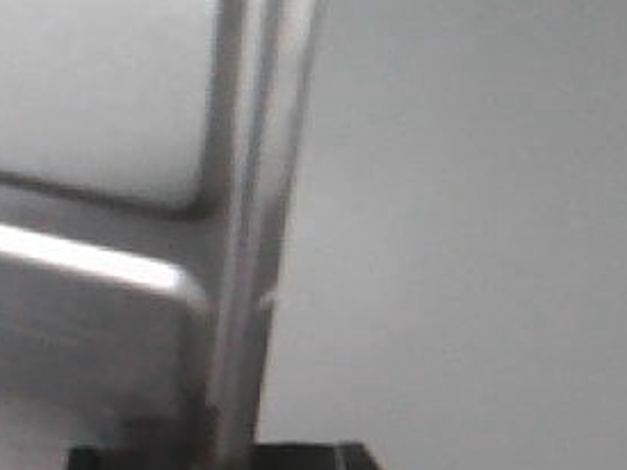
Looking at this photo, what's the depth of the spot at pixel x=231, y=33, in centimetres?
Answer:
11.6 cm or so.
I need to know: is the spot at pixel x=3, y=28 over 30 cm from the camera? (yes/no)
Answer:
No.
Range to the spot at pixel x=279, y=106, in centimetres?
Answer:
Around 11.2 cm.
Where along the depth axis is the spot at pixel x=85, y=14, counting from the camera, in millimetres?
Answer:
118 mm or so.
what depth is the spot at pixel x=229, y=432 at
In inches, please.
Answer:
Around 4.4 in.
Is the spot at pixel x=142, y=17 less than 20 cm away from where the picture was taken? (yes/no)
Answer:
Yes.
